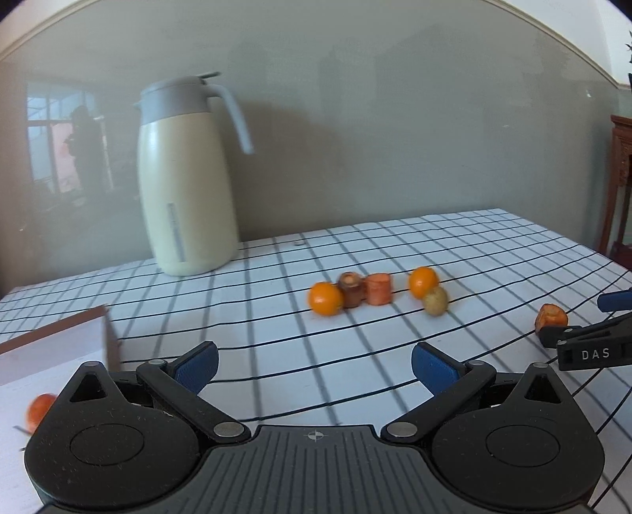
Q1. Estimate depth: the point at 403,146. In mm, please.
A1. approx. 513 mm

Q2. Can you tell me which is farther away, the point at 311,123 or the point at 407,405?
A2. the point at 311,123

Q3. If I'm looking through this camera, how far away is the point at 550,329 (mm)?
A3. approx. 193 mm

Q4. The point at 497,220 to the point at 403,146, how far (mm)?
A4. approx. 245 mm

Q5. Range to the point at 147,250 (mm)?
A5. approx. 477 mm

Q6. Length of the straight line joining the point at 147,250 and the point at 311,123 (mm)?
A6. approx. 369 mm

